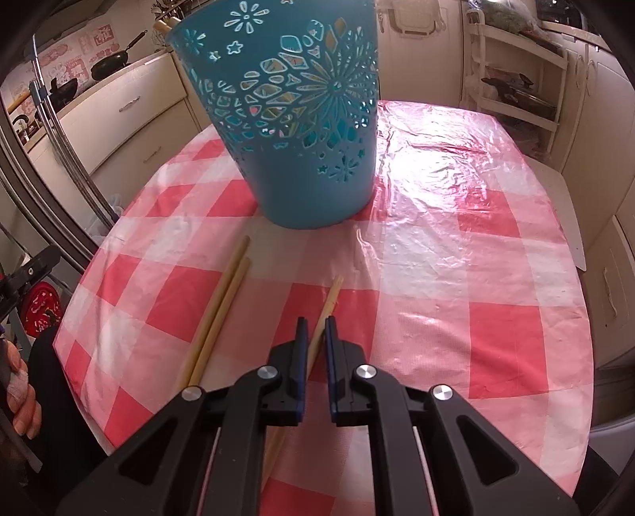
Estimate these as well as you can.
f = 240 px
Q1. Tell me the distance from the viewpoint to pixel (352, 216). (in metres)
A1. It's roughly 0.178m from the lens.

Q2. What's the depth of pixel (451, 296) in this frame in metres?
A2. Pixel (451, 296) sits about 0.127m away.

Q3. Pixel (331, 66) and pixel (224, 201): which is further from the camera?
A3. The farther one is pixel (224, 201).

Q4. Please report the distance between the lens and pixel (321, 105). (in metres)
A4. Approximately 0.101m.

Q5. Estimate the real-world distance between pixel (224, 201) and pixel (352, 216). (in metres)
A5. I get 0.128m.

Q6. Which is farther away in this picture, pixel (387, 236) or pixel (188, 114)?
A6. Pixel (188, 114) is more distant.

Q7. What's the spatial distance between pixel (321, 105) and pixel (331, 66) in metres?
A7. Just about 0.021m.

Q8. How far would I have to move to get from pixel (188, 114) to pixel (387, 236) in a straight line in metres?
A8. Close to 1.581m.

